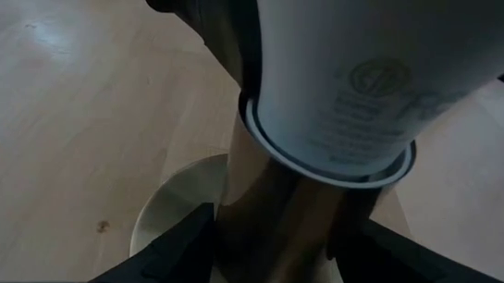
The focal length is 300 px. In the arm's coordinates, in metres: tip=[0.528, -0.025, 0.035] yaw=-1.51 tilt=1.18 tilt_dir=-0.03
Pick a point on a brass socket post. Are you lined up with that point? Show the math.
Brass socket post: at (281, 229)
Where the gripper would land if lowered vertically: (251, 267)
Offset right in the picture: about -0.006 m (measured parallel to the ground, though from here the point appears right of the landing spot)
Offset up in the picture: about -0.021 m (measured parallel to the ground, though from here the point appears above the landing spot)
Picture right, in the arm's axes = (cos(yaw), sin(yaw)) = (cos(-1.51), sin(-1.51)) = (0.061, -0.998)
Picture up, in the arm's axes = (-sin(yaw), cos(yaw)) = (0.998, 0.061)
Move = offset right * picture right + offset up * picture up = -0.006 * (0.061, -0.998) + (-0.021) * (0.998, 0.061) = (-0.021, 0.005) m
Target = tip + move = (0.528, -0.025) + (-0.021, 0.005) = (0.507, -0.020) m
Distance to move = sqrt((-0.021)^2 + 0.005^2) = 0.022 m
Lined up (within 0.02 m)? 0.022 >= 0.02, so no
